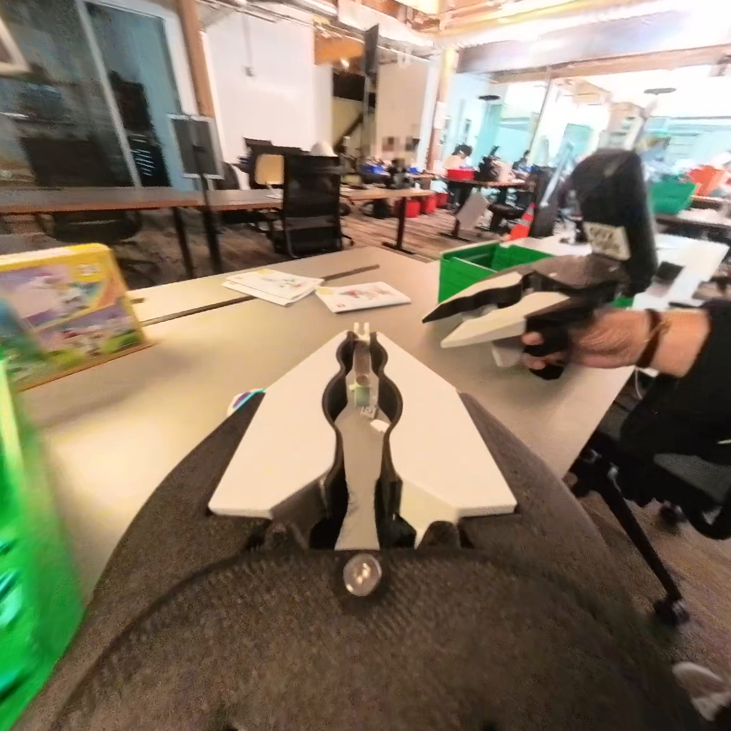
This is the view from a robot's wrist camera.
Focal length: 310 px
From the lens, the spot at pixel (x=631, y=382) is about 63.3 centimeters away.
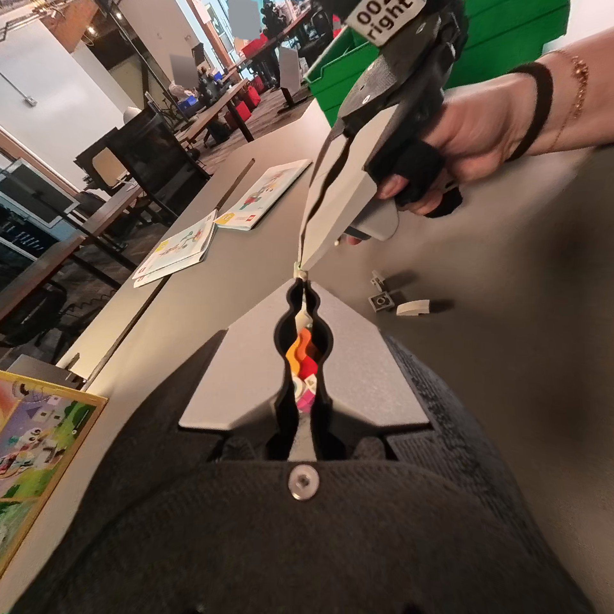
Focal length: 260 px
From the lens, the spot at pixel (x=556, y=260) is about 17.2 centimeters away.
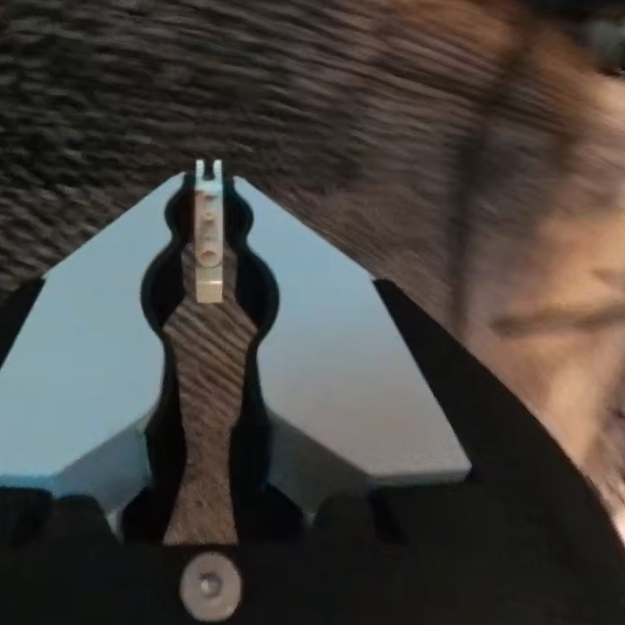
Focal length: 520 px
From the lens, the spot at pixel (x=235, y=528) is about 40.8 centimeters away.
